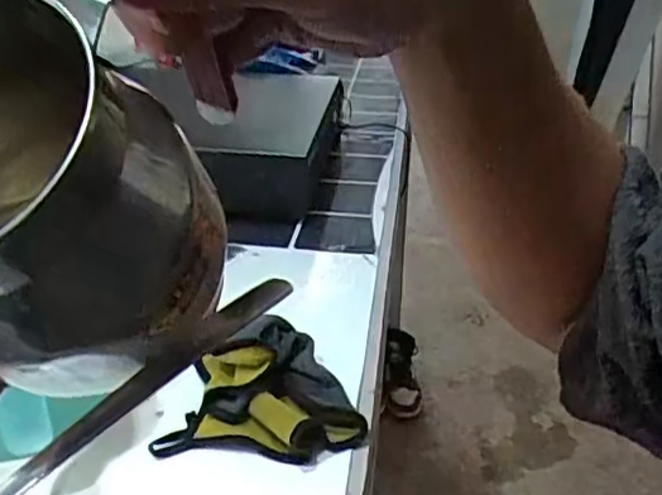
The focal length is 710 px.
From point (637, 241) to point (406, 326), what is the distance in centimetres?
186.0

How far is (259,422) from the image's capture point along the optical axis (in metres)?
0.541

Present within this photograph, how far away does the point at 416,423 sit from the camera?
2016 millimetres

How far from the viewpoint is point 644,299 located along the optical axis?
316 mm

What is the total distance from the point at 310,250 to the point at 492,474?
53.22 inches

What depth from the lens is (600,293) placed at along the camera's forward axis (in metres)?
0.336

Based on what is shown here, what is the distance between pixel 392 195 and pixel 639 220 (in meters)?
0.597

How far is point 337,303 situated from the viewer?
82.3 centimetres

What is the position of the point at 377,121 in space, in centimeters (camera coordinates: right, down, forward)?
(7.1, -19.4, 109.1)

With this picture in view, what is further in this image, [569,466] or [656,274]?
[569,466]

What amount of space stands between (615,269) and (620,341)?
3.5 cm

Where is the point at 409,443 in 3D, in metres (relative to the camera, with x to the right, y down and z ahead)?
(0.218, 0.542, 1.955)

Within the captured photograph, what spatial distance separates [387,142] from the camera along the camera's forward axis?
3.617 ft

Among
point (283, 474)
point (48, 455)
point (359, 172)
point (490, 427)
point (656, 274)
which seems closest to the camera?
point (48, 455)

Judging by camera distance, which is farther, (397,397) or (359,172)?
(397,397)

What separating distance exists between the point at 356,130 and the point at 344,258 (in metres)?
0.355

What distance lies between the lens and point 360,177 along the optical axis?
0.985m

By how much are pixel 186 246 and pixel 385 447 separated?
182.4 cm

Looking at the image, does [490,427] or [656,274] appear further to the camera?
[490,427]

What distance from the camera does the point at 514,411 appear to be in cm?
207.3

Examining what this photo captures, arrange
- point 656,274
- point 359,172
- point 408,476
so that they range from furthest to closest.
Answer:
point 408,476 → point 359,172 → point 656,274

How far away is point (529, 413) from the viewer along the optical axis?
6.792 feet

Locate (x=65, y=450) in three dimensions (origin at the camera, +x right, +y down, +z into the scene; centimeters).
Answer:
(-6.6, 5.0, 17.6)
